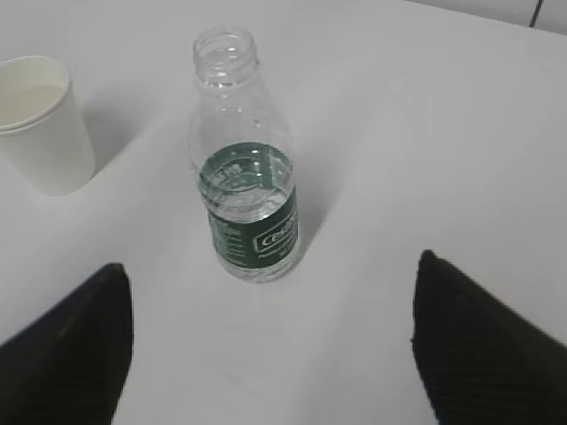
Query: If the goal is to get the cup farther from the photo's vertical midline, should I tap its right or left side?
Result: right
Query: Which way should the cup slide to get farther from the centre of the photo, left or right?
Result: left
